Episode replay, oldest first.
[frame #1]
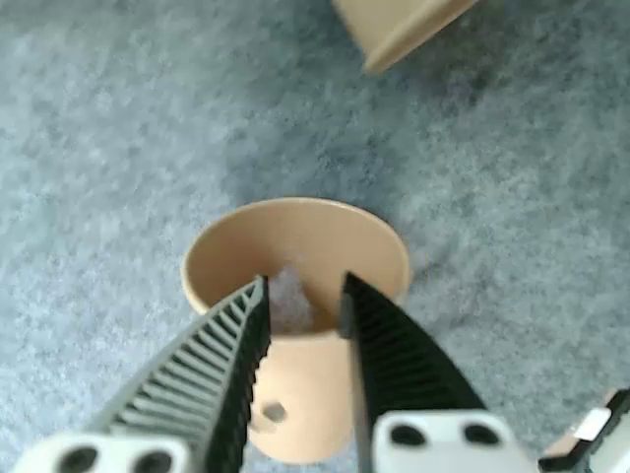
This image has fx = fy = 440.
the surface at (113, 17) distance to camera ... 16.2 cm
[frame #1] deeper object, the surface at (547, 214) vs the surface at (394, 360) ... the surface at (547, 214)
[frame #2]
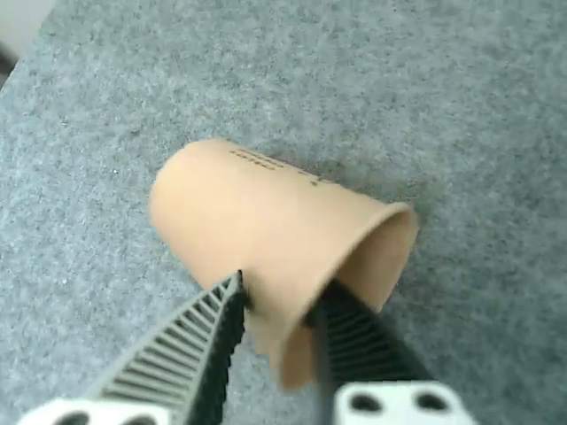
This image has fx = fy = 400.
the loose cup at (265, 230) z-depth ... 12.8 cm
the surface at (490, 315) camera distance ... 15.7 cm
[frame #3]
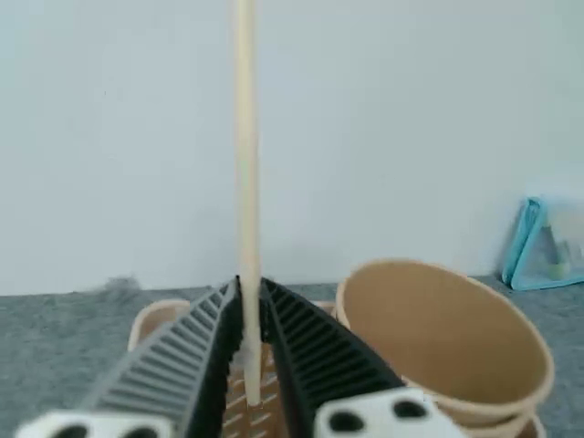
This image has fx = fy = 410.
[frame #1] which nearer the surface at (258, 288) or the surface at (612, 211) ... the surface at (258, 288)
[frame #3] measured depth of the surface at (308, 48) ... 33.9 cm
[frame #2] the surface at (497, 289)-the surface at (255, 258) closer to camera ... the surface at (255, 258)
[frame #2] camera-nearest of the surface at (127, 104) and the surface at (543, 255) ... the surface at (543, 255)
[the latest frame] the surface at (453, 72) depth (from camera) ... 39.5 cm
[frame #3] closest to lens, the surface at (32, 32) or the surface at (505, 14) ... the surface at (32, 32)
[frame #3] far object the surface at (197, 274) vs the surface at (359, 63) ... the surface at (197, 274)
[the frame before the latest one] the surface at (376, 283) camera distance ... 16.3 cm
